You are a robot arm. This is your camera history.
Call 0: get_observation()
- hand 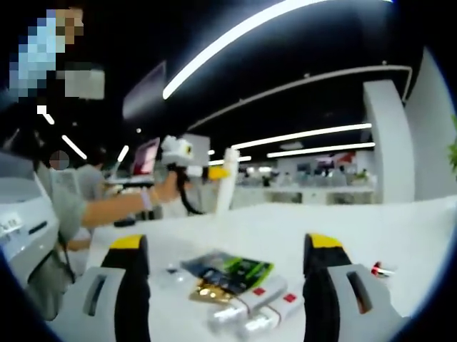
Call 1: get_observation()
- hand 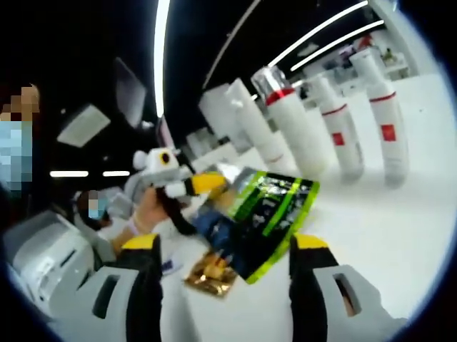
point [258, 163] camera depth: 0.4m
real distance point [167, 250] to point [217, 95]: 4.8m
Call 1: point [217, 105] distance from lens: 4.4m
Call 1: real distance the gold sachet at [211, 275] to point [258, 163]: 0.3m
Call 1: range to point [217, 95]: 4.3m
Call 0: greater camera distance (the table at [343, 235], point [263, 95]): point [263, 95]
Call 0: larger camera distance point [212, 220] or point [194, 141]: point [194, 141]
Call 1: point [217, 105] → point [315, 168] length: 4.7m
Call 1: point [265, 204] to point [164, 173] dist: 0.2m
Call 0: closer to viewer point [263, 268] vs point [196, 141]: point [263, 268]
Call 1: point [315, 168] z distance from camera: 0.2m
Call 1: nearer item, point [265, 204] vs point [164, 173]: point [265, 204]
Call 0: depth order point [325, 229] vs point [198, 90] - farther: point [198, 90]
